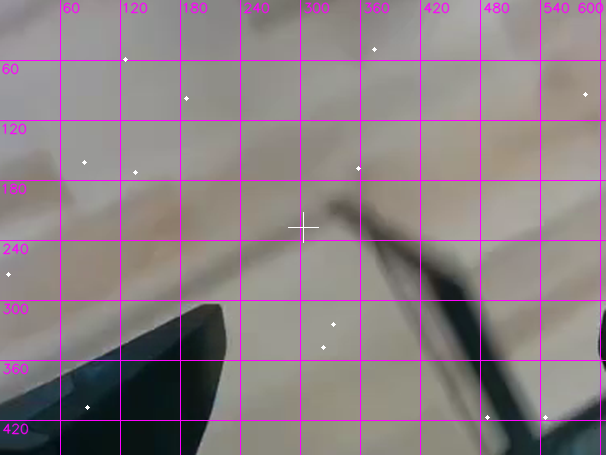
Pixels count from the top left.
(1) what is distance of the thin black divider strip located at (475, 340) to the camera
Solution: 0.136 m
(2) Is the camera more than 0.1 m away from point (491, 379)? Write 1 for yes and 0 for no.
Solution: 1
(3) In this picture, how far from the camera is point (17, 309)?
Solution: 0.304 m
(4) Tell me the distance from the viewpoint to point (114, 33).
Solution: 0.285 m
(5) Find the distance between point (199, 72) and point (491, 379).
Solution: 0.223 m
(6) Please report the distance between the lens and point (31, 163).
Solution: 0.292 m
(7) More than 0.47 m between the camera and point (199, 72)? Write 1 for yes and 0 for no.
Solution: 0
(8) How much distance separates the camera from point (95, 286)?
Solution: 0.306 m
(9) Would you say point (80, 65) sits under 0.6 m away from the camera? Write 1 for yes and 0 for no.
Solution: 1
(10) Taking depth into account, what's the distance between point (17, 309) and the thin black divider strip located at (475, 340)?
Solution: 0.262 m
